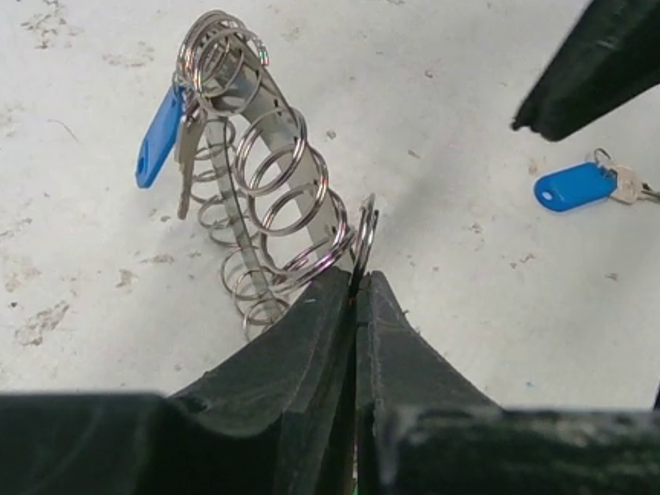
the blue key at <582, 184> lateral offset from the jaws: 4 in to the right
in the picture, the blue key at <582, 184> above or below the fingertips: above
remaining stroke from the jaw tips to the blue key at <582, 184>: 6 in
